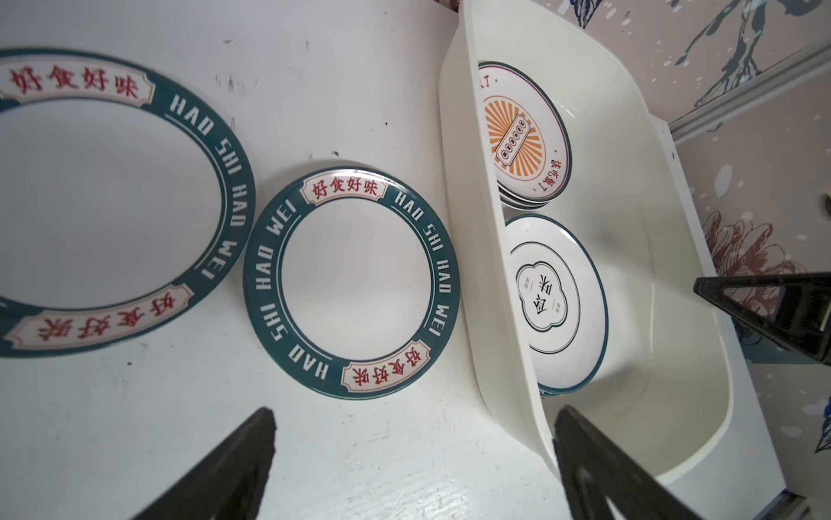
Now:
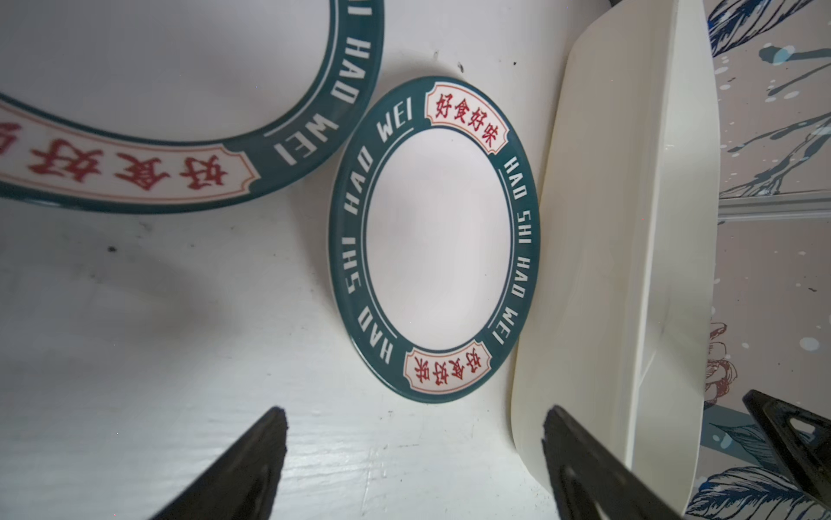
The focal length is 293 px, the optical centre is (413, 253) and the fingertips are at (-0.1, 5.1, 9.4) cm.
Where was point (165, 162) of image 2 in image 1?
[141, 307]
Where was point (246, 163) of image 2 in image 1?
[185, 289]
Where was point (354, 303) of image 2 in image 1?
[283, 346]
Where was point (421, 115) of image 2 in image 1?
[304, 204]
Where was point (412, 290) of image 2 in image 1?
[340, 321]
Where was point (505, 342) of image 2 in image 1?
[442, 333]
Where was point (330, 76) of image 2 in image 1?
[228, 215]
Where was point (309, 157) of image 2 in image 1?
[222, 269]
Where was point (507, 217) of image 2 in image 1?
[415, 236]
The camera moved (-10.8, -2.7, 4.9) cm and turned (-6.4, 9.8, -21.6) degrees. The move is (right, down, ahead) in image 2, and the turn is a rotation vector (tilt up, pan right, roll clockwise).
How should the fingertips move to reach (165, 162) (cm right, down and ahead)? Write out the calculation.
Match in image 1: (141, 307)
Lens distortion: small
Corrected for the turn = (141, 307) rotated by (6.4, -9.8, 21.6) degrees = (33, 146)
Shift in x = 33 - 165 = -132 px
Pixels from centre = 33 - 413 = -380 px
Depth = (focal length * move right - pixels from centre * move ahead) / shift = (293 * (-10.8) - (-380) * 4.9) / (-132) = (-3164.4 - (-1862)) / (-132) = -1302.4 / (-132) = 9.9 cm
Right of the camera: about -8.4 cm
Down from the camera: about -2.9 cm
From the fingertips = (right, down, depth) - fingertips = (-8.4, -2.9, 9.9) - (-0.1, 5.1, 9.4) = (-8.3, -8.0, 0.5) cm
Is that point where the fingertips would close? no
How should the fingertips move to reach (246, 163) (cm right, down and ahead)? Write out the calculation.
Match in image 1: (185, 289)
Lens distortion: small
Corrected for the turn = (185, 289) rotated by (6.4, -9.8, 21.6) degrees = (99, 148)
Shift in x = 99 - 246 = -147 px
Pixels from centre = 99 - 413 = -314 px
Depth = (focal length * move right - pixels from centre * move ahead) / shift = (293 * (-10.8) - (-314) * 4.9) / (-147) = (-3164.4 - (-1538.6)) / (-147) = -1625.8 / (-147) = 11.1 cm
Right of the camera: about -6.4 cm
Down from the camera: about -3.2 cm
From the fingertips = (right, down, depth) - fingertips = (-6.4, -3.2, 11.1) - (-0.1, 5.1, 9.4) = (-6.3, -8.3, 1.7) cm
Is that point where the fingertips would close? no
